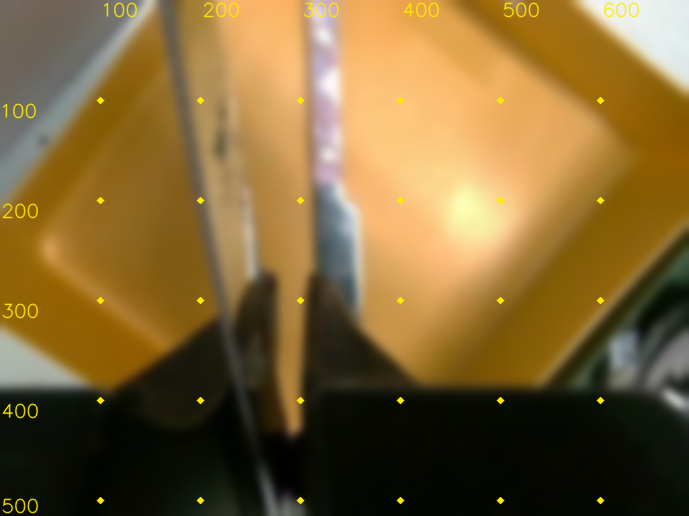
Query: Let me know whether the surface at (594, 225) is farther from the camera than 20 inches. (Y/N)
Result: N
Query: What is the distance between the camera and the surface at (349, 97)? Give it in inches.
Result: 9.9
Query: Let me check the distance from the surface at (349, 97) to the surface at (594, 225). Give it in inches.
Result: 4.5
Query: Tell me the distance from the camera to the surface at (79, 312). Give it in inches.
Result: 9.5
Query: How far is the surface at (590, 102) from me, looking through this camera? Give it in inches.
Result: 10.0
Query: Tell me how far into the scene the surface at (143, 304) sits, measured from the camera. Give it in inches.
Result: 10.3
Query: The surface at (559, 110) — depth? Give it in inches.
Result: 10.2
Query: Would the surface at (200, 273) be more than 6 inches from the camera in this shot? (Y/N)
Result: Y
